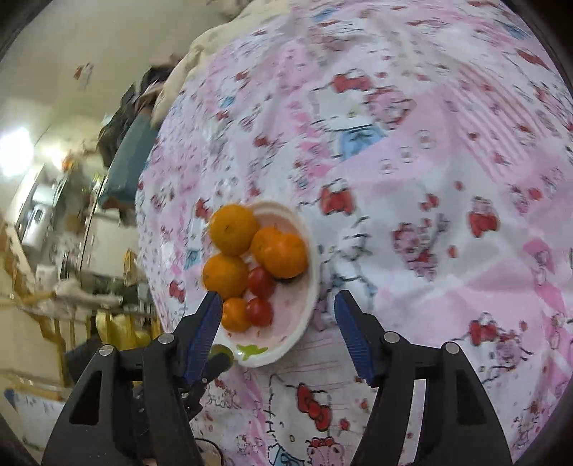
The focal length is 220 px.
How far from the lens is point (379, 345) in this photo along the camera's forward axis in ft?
0.23

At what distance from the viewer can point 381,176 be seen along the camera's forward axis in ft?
0.57

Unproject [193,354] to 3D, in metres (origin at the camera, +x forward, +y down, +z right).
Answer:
(0.072, 0.045, -0.032)

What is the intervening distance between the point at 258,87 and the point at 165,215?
35.8 centimetres

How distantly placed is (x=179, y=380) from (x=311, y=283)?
14.9cm

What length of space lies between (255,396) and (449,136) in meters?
0.35

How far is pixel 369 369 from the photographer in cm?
6.5

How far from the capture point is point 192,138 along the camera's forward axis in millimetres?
496

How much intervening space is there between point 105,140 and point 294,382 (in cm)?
105.0

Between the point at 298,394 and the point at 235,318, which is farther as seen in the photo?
the point at 235,318

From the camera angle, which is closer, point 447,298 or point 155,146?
point 447,298

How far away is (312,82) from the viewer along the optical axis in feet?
0.86

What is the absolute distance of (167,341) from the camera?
0.231ft

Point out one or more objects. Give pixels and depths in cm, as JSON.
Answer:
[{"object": "green tomato", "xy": [228, 362], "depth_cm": 20.1}, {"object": "plate", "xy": [307, 315], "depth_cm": 18.2}]

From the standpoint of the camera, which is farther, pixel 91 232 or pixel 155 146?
pixel 91 232

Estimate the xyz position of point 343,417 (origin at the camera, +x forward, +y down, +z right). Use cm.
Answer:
(14.7, 16.4, 6.1)

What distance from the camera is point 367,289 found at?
6.55 inches

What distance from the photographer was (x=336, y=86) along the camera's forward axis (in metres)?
0.23
